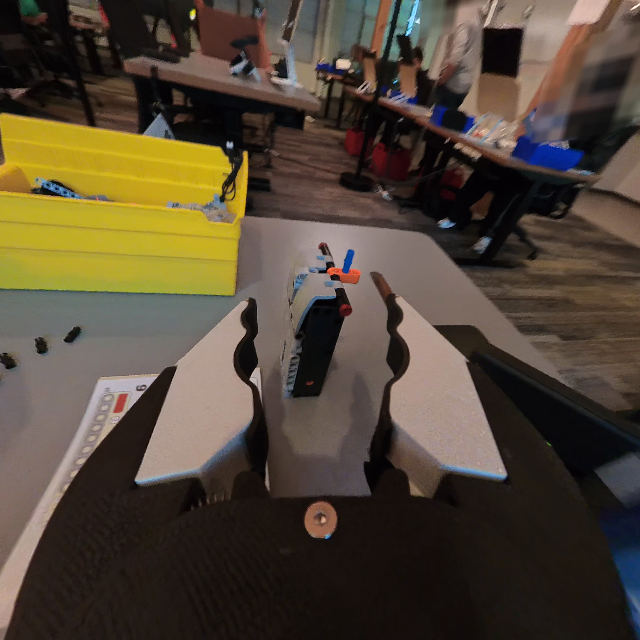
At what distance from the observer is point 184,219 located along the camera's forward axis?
252mm

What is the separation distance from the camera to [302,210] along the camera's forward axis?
2.343 metres

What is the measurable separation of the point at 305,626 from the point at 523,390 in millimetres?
264

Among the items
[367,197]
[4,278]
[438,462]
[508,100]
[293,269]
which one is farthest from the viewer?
[367,197]

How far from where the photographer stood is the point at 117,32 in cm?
132.6

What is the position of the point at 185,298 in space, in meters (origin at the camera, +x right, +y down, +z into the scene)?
(-0.147, -0.024, 0.316)

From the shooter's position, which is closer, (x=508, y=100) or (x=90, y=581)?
(x=90, y=581)

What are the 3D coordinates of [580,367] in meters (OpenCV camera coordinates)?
(1.390, 0.254, 1.482)

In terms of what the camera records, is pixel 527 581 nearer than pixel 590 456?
Yes

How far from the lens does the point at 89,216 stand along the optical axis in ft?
0.783

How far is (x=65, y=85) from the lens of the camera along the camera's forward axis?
317.0 cm

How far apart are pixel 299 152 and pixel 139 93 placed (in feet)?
8.428

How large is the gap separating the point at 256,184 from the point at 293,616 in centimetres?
274.3

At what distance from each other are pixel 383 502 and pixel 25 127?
53.8 centimetres

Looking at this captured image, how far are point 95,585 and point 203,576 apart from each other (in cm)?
1.9

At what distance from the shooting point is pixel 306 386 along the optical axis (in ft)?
0.780

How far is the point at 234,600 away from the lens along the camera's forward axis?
0.136 ft

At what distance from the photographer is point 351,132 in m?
3.964

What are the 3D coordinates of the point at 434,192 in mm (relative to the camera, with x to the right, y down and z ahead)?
(1047, -1169, 2583)

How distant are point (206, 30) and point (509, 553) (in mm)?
2788

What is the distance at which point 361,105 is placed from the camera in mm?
4121

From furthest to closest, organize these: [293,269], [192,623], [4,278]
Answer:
[4,278], [293,269], [192,623]

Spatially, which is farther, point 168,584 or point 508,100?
point 508,100
